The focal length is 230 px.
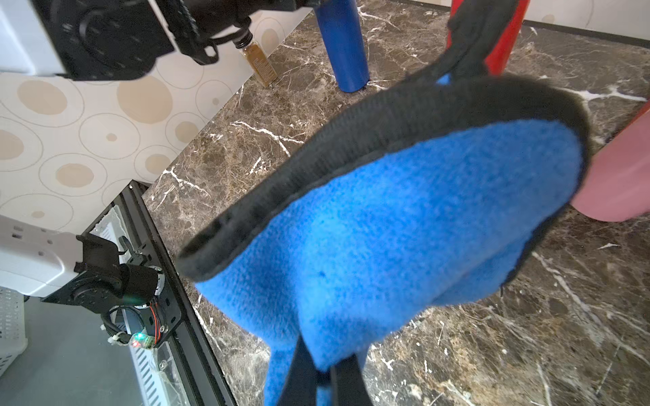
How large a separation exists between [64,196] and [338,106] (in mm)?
653

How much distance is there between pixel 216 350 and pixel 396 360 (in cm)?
27.0

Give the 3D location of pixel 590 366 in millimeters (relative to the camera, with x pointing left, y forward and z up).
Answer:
(-257, 219, -149)

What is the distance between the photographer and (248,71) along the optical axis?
0.656 metres

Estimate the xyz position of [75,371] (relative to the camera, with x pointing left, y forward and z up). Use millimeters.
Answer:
(465, 425, -297)

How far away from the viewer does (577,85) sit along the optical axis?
0.317m

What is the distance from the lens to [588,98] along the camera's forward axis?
0.306 meters

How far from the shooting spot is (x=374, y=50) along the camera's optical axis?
476 mm

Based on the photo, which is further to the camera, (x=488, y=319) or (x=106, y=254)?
(x=106, y=254)

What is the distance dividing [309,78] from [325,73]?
0.037 metres

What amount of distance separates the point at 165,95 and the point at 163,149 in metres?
0.130

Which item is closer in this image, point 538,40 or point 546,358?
point 546,358

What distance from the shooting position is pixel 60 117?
45.6 centimetres

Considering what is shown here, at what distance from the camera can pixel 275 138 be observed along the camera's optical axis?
0.478 m

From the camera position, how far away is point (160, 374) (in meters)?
0.364

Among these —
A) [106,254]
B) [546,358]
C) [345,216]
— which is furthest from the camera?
[106,254]

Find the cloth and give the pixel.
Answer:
[404, 228]

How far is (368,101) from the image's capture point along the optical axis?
2.47 inches
